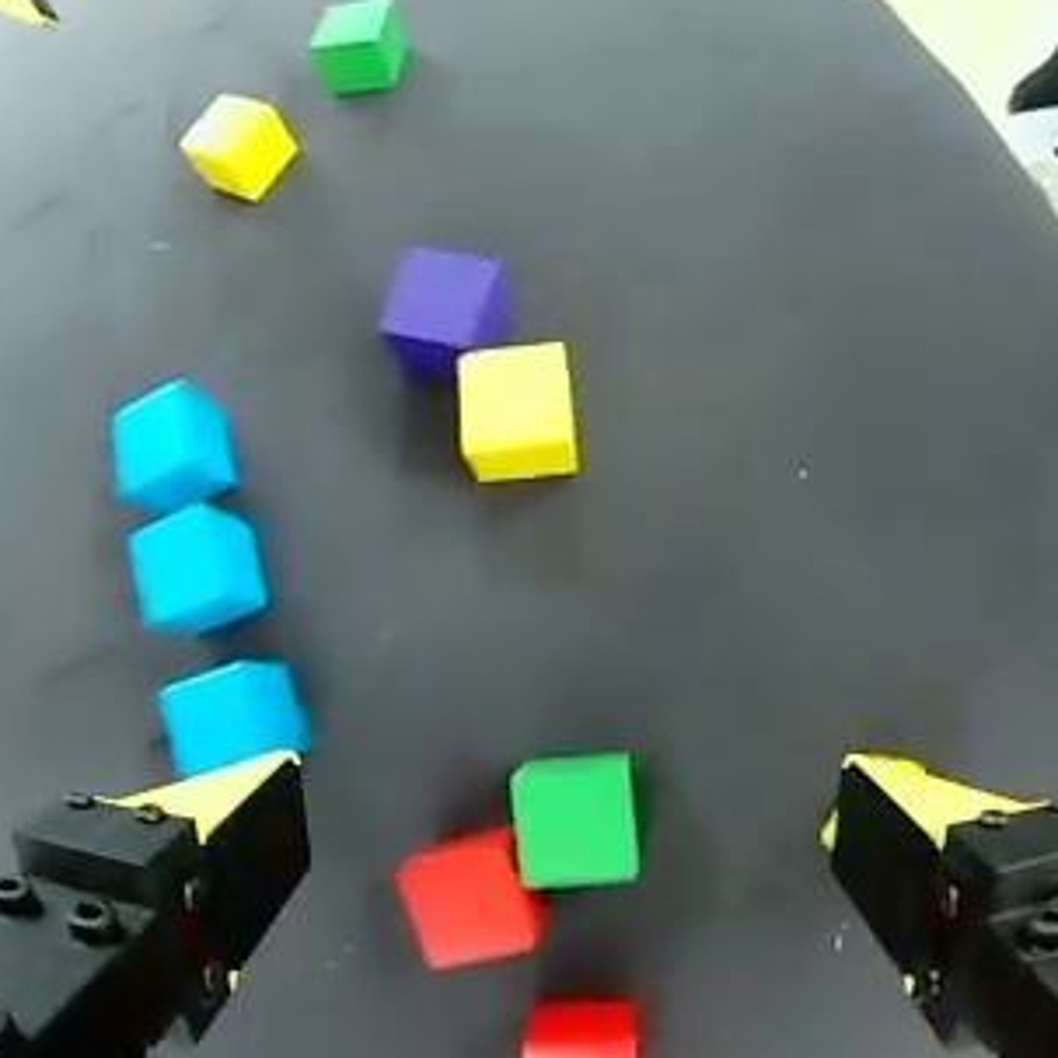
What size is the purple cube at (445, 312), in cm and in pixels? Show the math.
Physical size: about 3.7 cm
Opposite edges: (385, 312), (508, 312)
Apparent size = 508 - 385 = 123 px
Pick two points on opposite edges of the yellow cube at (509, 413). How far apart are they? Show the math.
Physical size: about 3.0 cm
Opposite edges: (462, 418), (570, 408)
Apparent size = sqrt((570 - 462)^2 + (418 - 408)^2) = 108 px
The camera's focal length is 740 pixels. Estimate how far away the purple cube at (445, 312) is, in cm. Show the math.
Depth = focal length * physical size / apparent size = 740 * 3.7 / 123 = 22.3 cm
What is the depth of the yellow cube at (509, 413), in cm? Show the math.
Depth = focal length * physical size / apparent size = 740 * 3.0 / 108 = 20.6 cm
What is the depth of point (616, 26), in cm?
27.7
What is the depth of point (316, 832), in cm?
20.4
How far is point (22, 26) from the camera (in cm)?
33.9
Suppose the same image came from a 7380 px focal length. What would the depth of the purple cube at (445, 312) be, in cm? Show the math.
Depth = focal length * physical size / apparent size = 7380 * 3.7 / 123 = 222.0 cm
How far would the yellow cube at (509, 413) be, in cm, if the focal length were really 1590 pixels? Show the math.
Depth = focal length * physical size / apparent size = 1590 * 3.0 / 108 = 44.2 cm
